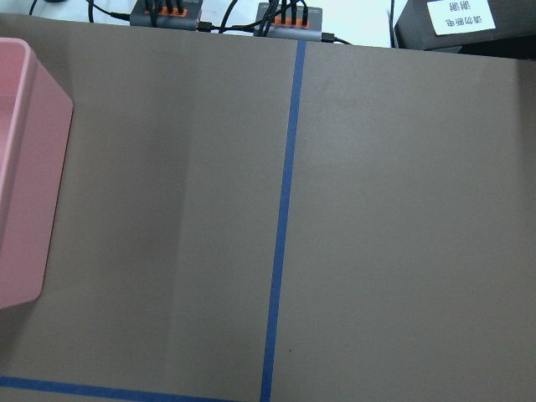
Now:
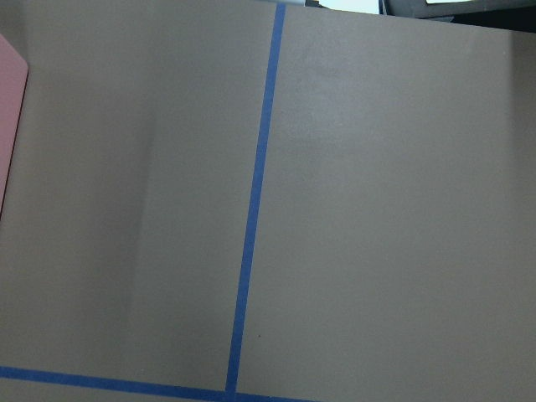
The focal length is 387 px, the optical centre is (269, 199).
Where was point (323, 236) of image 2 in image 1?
[347, 255]
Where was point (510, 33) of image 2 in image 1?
[516, 61]
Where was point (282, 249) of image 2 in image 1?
[309, 268]
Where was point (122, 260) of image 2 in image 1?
[162, 280]
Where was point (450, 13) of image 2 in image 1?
[459, 43]
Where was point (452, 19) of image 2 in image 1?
[460, 49]
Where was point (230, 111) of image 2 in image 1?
[258, 141]
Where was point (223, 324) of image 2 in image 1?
[256, 339]
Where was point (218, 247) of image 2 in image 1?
[249, 267]
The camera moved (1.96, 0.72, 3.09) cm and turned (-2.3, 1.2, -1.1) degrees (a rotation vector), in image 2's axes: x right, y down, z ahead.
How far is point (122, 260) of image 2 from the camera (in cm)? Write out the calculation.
Match in image 1: (162, 280)
Lens distortion: small
Without the rotation = (162, 280) rotated by (2.3, -1.2, 1.1) degrees = (153, 262)
Shift in x = 153 − 122 = 31 px
Pixels from centre = 153 − 269 = -116 px
Depth = (focal length × move right − pixels from centre × move ahead) / shift = (387 × 1.96 − (-116) × 3.09) / 31 = (758.52 − (-358.44)) / 31 = 1116.96 / 31 = 36.0 cm
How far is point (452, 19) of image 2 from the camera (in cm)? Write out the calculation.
Match in image 1: (460, 49)
Lens distortion: small
Without the rotation = (460, 49) rotated by (2.3, -1.2, 1.1) degrees = (456, 36)
Shift in y = 36 − 19 = 17 px
Pixels from centre = 36 − 199 = -163 px
Depth = (focal length × move down − pixels from centre × move ahead) / shift = (387 × 0.72 − (-163) × 3.09) / 17 = (278.64 − (-503.67)) / 17 = 782.31 / 17 = 46.0 cm
